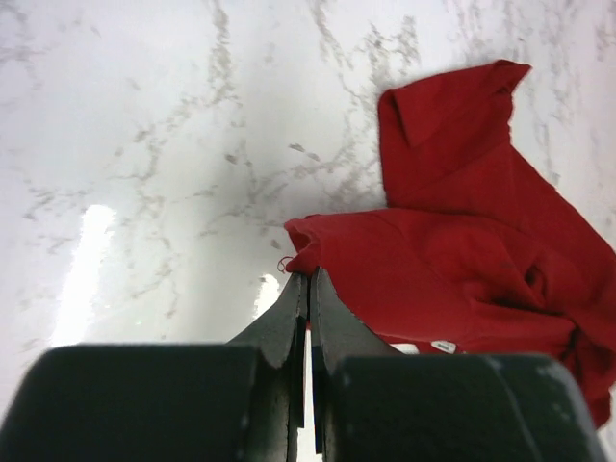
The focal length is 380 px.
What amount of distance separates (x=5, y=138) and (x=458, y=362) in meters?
0.338

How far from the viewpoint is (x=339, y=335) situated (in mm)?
86

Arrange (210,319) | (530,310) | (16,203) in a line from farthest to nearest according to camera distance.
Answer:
(530,310) > (210,319) > (16,203)

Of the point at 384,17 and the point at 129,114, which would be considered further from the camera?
the point at 384,17

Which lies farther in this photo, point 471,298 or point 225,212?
point 471,298

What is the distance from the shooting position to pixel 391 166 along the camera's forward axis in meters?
0.386

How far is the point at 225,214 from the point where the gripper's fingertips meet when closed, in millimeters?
195

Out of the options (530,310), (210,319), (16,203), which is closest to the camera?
(16,203)

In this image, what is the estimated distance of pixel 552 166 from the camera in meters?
0.484

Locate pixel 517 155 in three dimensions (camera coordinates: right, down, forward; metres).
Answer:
(0.244, -0.092, 0.447)

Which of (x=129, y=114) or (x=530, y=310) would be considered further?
(x=530, y=310)

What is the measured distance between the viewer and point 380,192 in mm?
386

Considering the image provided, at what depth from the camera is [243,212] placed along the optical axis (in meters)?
0.333

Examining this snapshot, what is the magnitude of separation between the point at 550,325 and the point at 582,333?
55mm

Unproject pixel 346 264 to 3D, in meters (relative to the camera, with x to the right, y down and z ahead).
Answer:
(0.029, 0.028, 0.339)

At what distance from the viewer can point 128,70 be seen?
0.294m

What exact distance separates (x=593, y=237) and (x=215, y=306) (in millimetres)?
458

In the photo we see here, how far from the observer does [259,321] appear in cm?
9.5

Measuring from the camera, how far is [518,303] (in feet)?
1.390

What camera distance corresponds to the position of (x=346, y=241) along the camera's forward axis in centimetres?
33.8

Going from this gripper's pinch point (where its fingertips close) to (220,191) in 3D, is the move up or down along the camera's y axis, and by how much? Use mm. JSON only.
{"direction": "up", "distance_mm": 54}

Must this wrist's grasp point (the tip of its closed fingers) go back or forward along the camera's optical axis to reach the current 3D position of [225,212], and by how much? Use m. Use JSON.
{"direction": "forward", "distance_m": 0.177}

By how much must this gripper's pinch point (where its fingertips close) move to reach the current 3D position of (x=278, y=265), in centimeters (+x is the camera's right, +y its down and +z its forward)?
(-3.0, 1.1, 19.7)

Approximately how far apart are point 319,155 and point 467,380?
0.337 meters

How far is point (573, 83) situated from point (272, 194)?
0.441 m

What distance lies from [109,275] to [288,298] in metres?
0.237

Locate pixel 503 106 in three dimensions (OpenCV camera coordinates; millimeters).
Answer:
(210, -139, 412)
